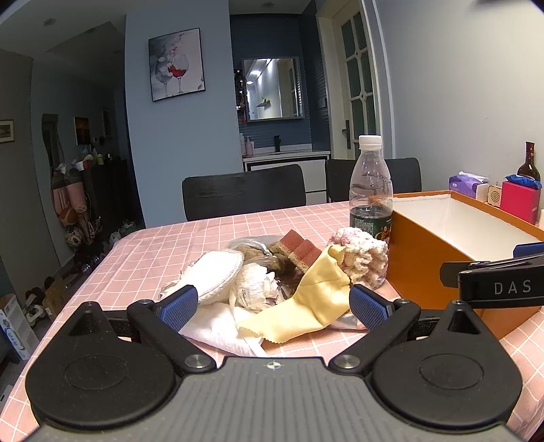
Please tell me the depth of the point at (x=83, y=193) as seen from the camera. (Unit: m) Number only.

2.300

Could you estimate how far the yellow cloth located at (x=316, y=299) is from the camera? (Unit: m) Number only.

0.309

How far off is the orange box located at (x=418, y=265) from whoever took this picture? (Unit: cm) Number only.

30.6

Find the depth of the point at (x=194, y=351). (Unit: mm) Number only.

67

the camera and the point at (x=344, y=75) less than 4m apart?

Yes.

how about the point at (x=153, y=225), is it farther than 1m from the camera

Yes.

